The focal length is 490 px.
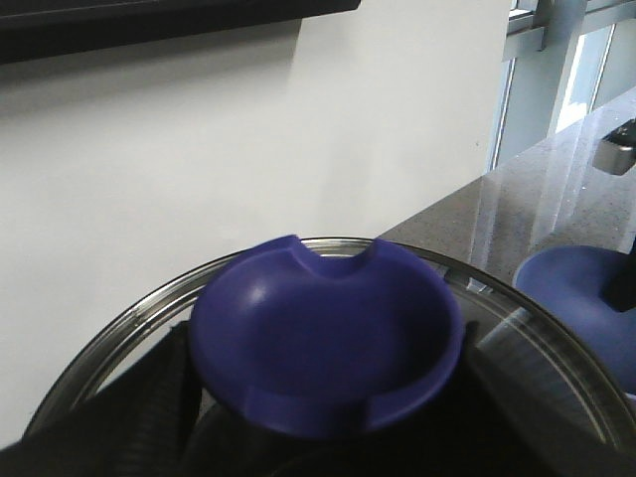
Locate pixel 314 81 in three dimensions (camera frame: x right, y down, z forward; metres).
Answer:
(-0.004, -0.132, 0.474)

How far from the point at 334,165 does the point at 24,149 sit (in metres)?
0.30

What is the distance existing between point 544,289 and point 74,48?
1.419 ft

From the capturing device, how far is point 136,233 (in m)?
0.40

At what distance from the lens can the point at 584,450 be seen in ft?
0.22

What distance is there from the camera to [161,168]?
393 mm

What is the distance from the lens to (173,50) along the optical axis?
1.205 ft

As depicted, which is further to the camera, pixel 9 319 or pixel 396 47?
pixel 396 47

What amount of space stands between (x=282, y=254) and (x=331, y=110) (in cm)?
40.8

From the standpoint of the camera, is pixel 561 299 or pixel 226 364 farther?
pixel 561 299

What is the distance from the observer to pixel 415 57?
0.57m

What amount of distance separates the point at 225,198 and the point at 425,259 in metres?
0.30

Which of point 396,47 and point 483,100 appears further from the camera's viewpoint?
point 483,100

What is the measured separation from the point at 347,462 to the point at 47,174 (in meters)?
0.31

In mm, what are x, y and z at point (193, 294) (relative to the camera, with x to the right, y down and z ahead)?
(-44, 27, 174)

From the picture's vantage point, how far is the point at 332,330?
4.13 inches

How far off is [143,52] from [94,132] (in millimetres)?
67

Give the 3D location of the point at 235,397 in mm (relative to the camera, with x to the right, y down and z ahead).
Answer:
(-15, 32, 87)

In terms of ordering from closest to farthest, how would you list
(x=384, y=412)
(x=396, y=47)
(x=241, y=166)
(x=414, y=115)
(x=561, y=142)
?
(x=384, y=412) < (x=241, y=166) < (x=396, y=47) < (x=414, y=115) < (x=561, y=142)

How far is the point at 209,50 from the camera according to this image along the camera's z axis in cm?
38.8

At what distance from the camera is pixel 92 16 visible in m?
0.26

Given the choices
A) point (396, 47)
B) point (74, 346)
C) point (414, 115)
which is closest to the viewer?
point (74, 346)

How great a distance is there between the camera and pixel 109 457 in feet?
0.21
